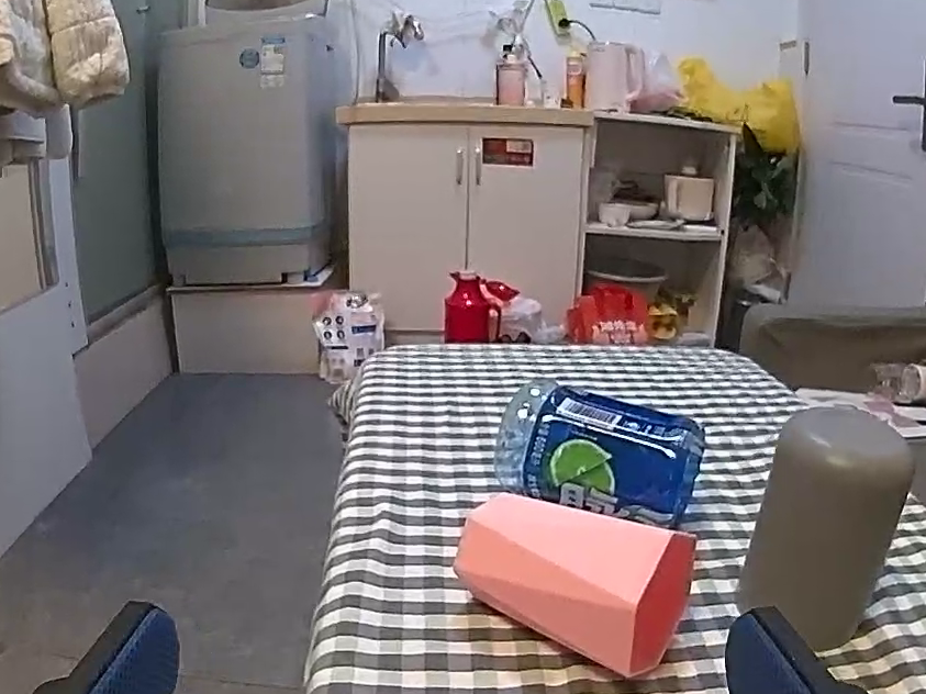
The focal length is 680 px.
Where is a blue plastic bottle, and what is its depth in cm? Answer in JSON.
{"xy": [575, 447], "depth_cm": 36.8}
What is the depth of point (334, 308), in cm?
194.6
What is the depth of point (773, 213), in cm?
207.5
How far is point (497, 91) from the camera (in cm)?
196.2
